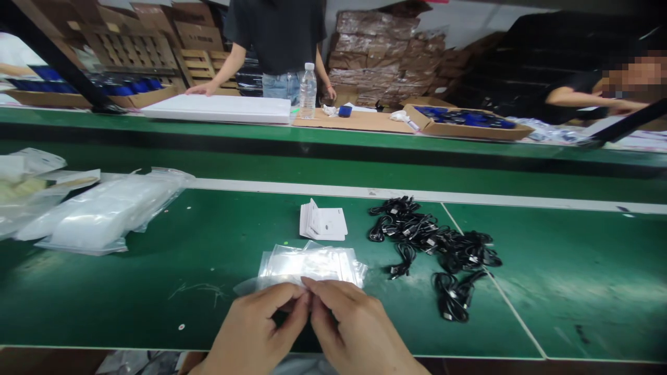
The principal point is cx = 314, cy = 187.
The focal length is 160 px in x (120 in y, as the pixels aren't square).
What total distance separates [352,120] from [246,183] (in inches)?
25.31

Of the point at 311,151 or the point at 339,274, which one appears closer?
the point at 339,274

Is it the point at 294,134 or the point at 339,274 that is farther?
the point at 294,134

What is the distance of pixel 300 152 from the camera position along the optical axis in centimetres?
62.4

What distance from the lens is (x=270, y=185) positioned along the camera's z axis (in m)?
0.389

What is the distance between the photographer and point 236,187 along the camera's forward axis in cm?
38.3

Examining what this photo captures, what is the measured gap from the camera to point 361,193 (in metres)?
0.394

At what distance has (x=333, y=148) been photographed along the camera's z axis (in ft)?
2.022

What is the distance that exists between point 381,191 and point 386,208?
68 millimetres

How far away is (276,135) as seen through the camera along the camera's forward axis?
0.627 metres

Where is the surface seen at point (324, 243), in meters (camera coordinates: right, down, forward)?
(0.018, 0.134, 0.294)

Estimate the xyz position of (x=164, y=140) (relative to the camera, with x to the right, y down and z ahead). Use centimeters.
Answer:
(-58.4, -24.1, 63.1)

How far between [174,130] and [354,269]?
2.844ft

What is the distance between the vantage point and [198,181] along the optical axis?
38.8cm

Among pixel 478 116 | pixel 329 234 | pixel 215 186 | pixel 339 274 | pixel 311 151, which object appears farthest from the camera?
pixel 478 116

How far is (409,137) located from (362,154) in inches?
8.68

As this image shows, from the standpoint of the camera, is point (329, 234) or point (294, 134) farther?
point (294, 134)

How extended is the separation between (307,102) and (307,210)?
596 mm

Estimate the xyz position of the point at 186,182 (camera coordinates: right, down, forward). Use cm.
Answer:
(-29.3, -1.5, 37.3)

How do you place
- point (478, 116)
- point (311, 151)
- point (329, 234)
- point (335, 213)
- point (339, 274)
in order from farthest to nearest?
point (478, 116) > point (311, 151) > point (335, 213) > point (329, 234) > point (339, 274)

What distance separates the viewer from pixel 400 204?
0.347 metres

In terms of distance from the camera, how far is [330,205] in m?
0.356

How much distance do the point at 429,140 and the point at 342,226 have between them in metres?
0.655
